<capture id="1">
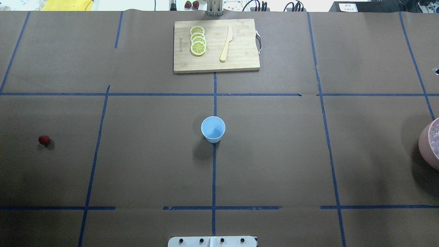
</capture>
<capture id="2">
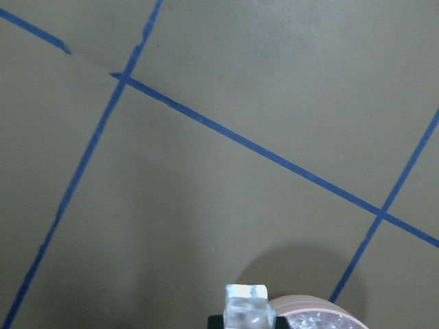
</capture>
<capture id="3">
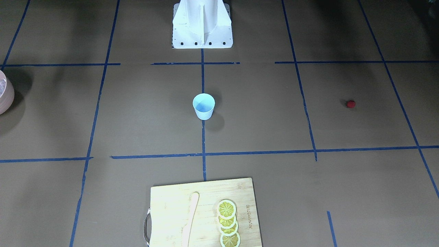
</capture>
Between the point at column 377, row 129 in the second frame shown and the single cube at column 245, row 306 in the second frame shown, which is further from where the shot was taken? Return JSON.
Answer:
{"result": "point at column 377, row 129 in the second frame shown"}
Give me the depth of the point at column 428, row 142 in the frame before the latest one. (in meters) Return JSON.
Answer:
{"result_m": 0.45}
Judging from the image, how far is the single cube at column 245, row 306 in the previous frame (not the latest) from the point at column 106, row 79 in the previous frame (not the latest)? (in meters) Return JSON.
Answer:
{"result_m": 0.35}
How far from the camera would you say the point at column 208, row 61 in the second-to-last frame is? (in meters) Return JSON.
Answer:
{"result_m": 0.42}
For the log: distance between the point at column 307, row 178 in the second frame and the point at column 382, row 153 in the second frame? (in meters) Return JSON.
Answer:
{"result_m": 0.11}
